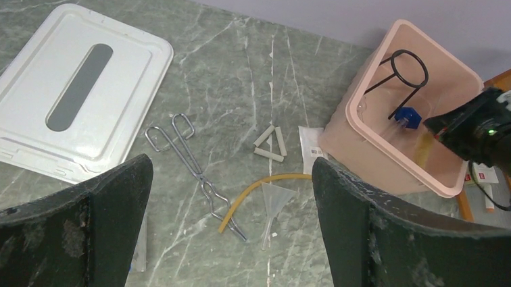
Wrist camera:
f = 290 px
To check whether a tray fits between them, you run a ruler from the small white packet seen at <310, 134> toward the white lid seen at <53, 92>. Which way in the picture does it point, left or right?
left
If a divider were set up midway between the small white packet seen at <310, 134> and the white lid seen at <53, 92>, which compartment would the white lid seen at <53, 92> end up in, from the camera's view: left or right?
left
